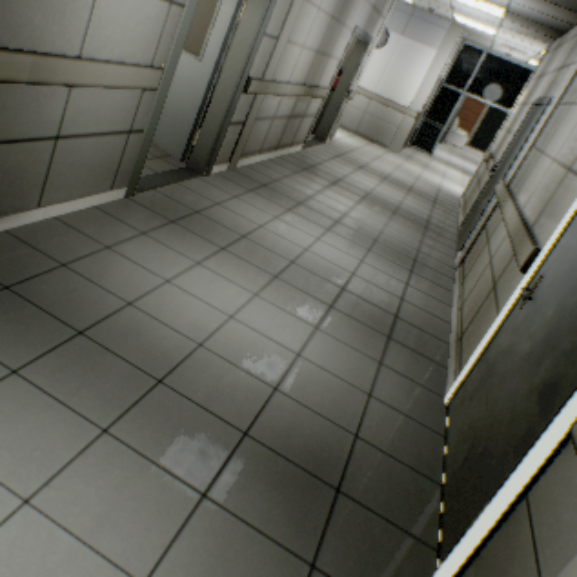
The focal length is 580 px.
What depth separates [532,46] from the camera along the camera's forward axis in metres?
12.8

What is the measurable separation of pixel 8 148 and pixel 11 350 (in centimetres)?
131

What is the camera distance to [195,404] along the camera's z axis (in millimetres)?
2873

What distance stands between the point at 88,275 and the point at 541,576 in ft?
9.01

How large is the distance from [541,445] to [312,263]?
335cm

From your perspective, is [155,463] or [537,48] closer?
[155,463]

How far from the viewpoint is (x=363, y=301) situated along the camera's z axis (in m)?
5.10

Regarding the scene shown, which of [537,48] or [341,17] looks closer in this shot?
[341,17]

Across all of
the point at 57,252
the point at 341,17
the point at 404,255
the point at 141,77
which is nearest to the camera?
the point at 57,252

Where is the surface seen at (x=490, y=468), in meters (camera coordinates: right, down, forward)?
(0.84, 0.76, 2.63)

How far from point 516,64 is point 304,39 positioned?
11.9 metres

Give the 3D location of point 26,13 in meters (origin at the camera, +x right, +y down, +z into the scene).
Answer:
(-1.36, -1.43, 2.84)

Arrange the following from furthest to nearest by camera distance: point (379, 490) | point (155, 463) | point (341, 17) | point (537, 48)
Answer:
point (537, 48) > point (341, 17) > point (379, 490) > point (155, 463)

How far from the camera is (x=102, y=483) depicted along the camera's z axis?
2210 mm

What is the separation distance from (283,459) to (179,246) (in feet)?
7.12

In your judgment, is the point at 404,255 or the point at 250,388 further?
the point at 404,255

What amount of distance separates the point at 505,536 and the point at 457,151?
77.8ft

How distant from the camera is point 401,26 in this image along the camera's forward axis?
14.6 m

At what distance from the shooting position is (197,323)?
3572mm

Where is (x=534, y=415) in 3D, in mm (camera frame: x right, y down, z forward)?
(966, 505, 2479)

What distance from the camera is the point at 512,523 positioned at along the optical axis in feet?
7.19

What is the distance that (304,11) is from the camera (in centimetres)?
690

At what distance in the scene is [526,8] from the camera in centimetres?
899
